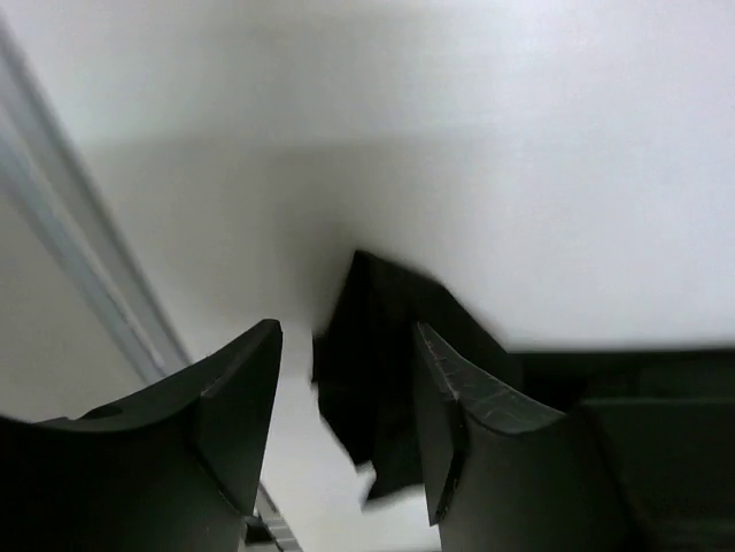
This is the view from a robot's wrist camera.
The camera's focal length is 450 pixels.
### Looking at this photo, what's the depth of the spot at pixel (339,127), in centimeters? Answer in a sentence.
The distance from the camera to the spot at pixel (339,127) is 12.1 centimetres.

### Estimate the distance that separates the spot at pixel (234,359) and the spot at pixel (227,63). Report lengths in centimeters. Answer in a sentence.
The real-world distance between the spot at pixel (234,359) and the spot at pixel (227,63) is approximately 7.1 centimetres.

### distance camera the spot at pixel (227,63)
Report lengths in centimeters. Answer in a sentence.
Seen from the camera, the spot at pixel (227,63) lies at a depth of 10.9 centimetres.

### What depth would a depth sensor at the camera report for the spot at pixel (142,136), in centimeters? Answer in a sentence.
The distance between the lens and the spot at pixel (142,136) is 12.1 centimetres.

